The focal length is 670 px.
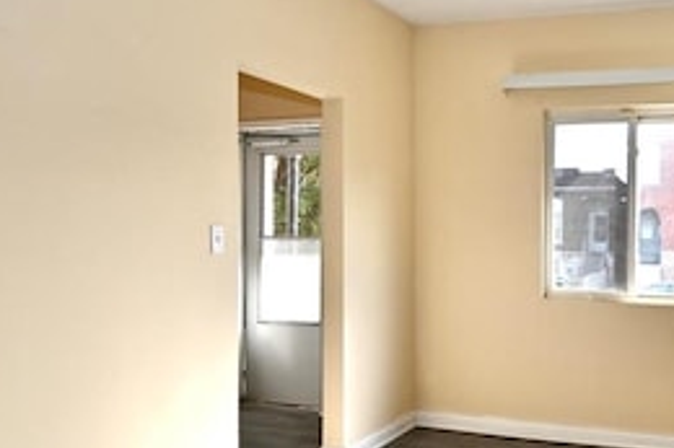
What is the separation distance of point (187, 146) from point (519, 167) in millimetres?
2015

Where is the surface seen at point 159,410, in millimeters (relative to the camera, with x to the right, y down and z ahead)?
(-605, 696, 2742)

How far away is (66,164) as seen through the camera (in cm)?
241

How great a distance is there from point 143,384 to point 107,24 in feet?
4.10

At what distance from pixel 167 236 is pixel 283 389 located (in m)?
2.60

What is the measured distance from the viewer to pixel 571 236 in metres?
3.88

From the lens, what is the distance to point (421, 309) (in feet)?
14.3

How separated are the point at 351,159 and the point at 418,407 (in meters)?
1.71

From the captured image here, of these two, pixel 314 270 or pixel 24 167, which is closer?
pixel 24 167

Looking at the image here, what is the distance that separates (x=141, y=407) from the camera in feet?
8.75

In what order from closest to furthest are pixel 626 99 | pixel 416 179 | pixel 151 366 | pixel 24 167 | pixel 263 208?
pixel 24 167, pixel 151 366, pixel 626 99, pixel 416 179, pixel 263 208

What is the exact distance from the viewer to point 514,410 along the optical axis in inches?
157

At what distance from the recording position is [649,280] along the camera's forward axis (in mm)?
3611

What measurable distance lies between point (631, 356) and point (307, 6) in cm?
259

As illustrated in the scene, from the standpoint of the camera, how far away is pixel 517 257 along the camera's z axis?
3.99 meters

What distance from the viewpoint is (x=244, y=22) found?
3.08 m

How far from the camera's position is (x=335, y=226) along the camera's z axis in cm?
374

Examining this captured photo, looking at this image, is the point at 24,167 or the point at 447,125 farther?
the point at 447,125

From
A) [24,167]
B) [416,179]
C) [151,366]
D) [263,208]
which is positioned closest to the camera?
[24,167]

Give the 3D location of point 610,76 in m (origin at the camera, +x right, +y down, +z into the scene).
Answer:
(1.56, -0.86, 3.56)

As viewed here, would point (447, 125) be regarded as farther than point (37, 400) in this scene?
Yes

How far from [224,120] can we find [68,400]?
1193 millimetres

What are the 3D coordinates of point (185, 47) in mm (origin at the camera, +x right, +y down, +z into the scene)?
(-520, -666, 2806)
